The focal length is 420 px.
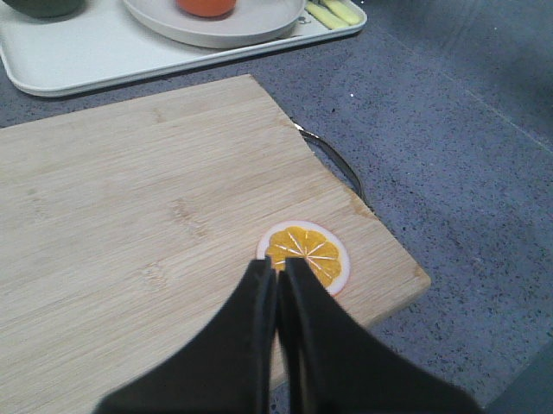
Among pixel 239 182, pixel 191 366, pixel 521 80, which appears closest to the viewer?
pixel 191 366

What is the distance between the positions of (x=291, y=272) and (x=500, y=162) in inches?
12.99

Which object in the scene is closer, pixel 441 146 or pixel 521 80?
pixel 441 146

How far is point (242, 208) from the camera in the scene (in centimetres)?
28.6

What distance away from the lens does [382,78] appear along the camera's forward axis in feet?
1.44

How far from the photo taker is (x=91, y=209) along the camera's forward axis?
0.886 feet

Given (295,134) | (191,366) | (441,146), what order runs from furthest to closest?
(441,146) → (295,134) → (191,366)

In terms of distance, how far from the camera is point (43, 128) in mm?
308

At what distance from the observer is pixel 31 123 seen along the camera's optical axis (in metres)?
0.31

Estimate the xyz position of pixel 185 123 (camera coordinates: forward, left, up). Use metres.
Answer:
(0.332, 0.072, 0.050)

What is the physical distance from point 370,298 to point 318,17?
359 mm

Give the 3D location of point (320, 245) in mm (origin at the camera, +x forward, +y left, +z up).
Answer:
(270, -27, -37)

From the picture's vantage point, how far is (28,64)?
0.37m

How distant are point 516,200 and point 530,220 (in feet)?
0.07

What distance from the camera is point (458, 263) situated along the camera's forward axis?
29.8 cm

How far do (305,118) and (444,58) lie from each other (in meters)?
0.21

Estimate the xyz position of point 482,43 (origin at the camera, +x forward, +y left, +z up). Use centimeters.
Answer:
(52.1, -25.0, 17.6)

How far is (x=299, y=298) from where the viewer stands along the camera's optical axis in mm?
95

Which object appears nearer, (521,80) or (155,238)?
(155,238)

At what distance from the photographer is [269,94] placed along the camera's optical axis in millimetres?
371

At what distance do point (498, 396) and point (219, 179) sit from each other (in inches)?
8.49

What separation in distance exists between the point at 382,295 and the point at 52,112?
0.947 feet

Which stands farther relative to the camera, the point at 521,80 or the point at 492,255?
the point at 521,80
